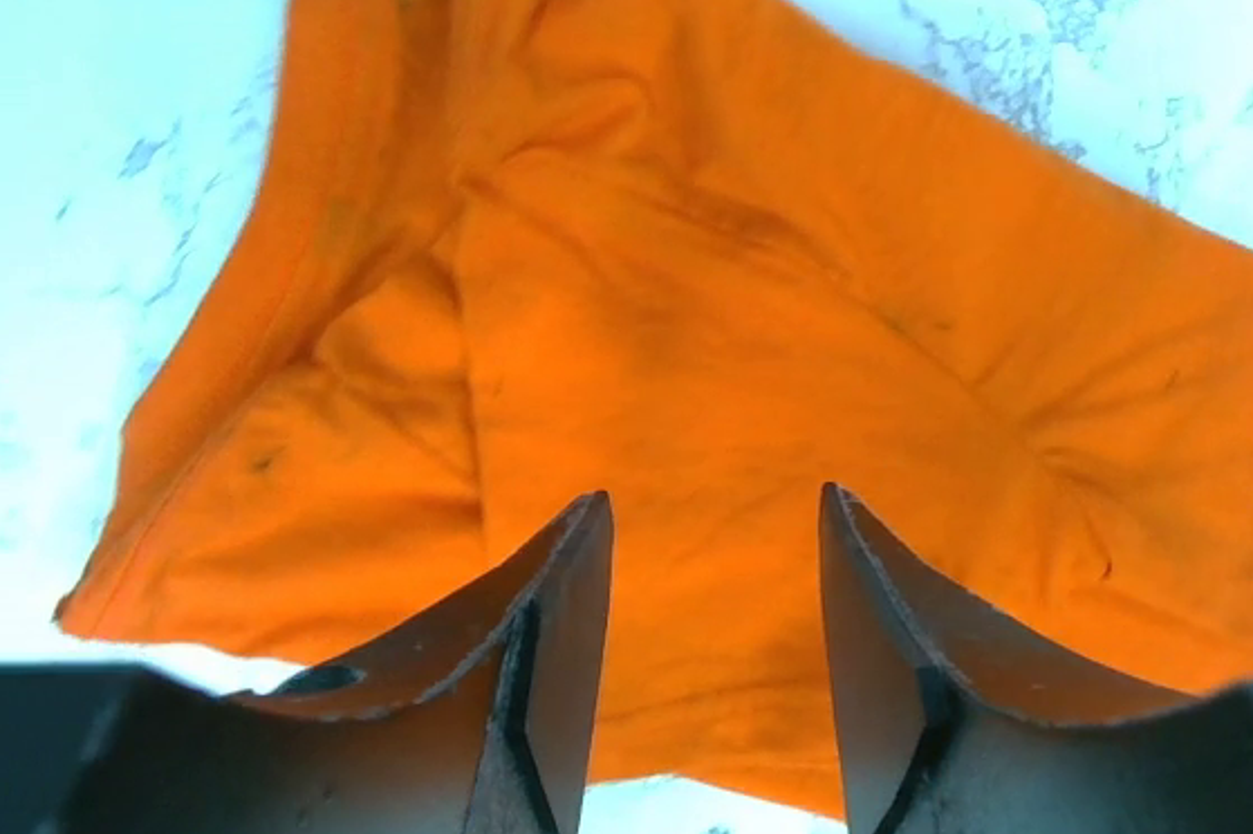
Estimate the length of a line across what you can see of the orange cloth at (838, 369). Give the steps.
Actual span ≈ 19.8 cm
Opposite edges: (692, 777), (938, 91)
Span in the image = √((938 - 692)² + (777 - 91)²) = 729 px
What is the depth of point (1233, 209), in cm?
25.4
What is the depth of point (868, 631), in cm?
9.6
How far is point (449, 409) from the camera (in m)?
0.22
